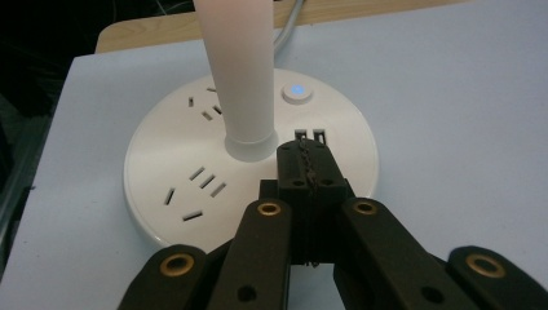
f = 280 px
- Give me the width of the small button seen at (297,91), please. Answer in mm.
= 16
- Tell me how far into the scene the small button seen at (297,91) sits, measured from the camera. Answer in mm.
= 148
